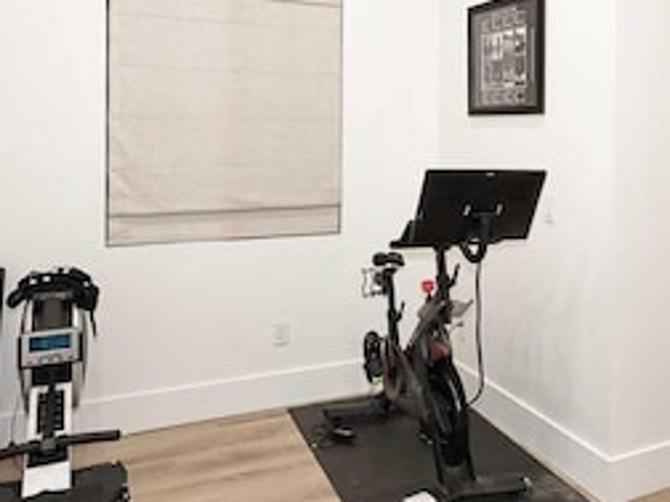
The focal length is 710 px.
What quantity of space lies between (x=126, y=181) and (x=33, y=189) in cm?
40

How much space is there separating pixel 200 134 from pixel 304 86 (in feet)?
1.98

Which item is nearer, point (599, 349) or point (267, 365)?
point (599, 349)

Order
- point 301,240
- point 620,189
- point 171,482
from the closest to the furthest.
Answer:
point 620,189, point 171,482, point 301,240

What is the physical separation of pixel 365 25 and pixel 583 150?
1.62m

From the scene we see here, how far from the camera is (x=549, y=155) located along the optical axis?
10.3 feet

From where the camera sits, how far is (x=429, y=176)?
2.62m

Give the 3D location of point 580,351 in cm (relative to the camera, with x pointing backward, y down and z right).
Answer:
(-304, 43, 109)

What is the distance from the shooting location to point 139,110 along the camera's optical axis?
3659 millimetres

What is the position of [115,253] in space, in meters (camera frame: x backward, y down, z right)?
(-3.74, -0.02, -1.03)

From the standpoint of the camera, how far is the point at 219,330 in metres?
3.94

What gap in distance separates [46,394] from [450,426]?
1.61 m

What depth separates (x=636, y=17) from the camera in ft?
8.66

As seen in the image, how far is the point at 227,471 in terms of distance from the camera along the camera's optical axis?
3.40 meters

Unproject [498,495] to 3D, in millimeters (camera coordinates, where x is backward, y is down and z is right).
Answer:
(-2970, 972, 689)

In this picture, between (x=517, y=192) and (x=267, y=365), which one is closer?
(x=517, y=192)

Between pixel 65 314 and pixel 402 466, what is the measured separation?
1.58m

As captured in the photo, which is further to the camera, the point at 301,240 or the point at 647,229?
the point at 301,240

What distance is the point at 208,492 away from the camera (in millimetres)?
3219

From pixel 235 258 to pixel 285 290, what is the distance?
33 centimetres

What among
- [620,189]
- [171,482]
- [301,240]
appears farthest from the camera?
[301,240]

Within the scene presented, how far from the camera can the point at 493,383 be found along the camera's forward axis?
377 centimetres

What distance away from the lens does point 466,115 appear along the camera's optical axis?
3.80 m
